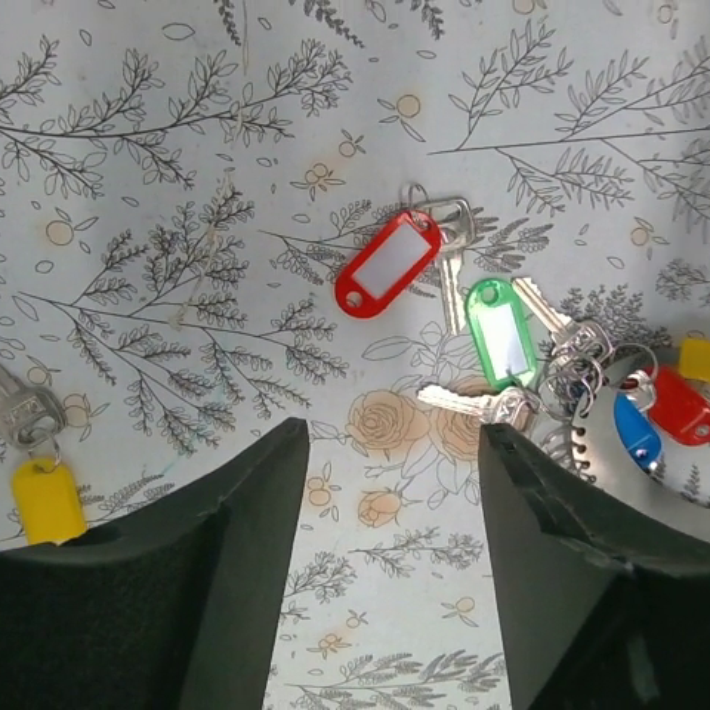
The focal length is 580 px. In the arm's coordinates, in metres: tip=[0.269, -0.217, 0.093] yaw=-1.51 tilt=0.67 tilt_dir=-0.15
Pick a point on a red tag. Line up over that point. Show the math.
Red tag: pixel (403, 250)
Going straight down, the gripper lands at: (358, 361)
Offset right in the picture ≈ 0.017 m
Offset up in the picture ≈ 0.044 m
Picture right, in the arm's axes = (cos(yaw), sin(yaw)) = (cos(-1.51), sin(-1.51)) = (0.061, -0.998)
Picture up, in the arm's axes = (-sin(yaw), cos(yaw)) = (0.998, 0.061)
Move = offset right × picture right + offset up × picture up = 0.017 × (0.061, -0.998) + 0.044 × (0.998, 0.061) = (0.045, -0.014) m
New position = tip + move = (0.269, -0.217) + (0.045, -0.014) = (0.314, -0.231) m
Length of the move = √(0.045² + (-0.014)²) = 0.047 m
Lined up to begin with (within 0.02 m)? 0.047 ≥ 0.02, so no
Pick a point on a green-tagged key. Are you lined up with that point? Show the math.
Green-tagged key: pixel (494, 306)
Going straight down, the gripper lands at: (358, 361)
Offset right in the picture ≈ 0.054 m
Offset up in the picture ≈ 0.022 m
Picture right, in the arm's axes = (cos(yaw), sin(yaw)) = (cos(-1.51), sin(-1.51)) = (0.061, -0.998)
Picture up, in the arm's axes = (-sin(yaw), cos(yaw)) = (0.998, 0.061)
Move = offset right × picture right + offset up × picture up = 0.054 × (0.061, -0.998) + 0.022 × (0.998, 0.061) = (0.025, -0.053) m
New position = tip + move = (0.269, -0.217) + (0.025, -0.053) = (0.294, -0.270) m
Length of the move = √(0.025² + (-0.053)²) = 0.059 m
Lined up (within 0.02 m)? 0.059 ≥ 0.02, so no
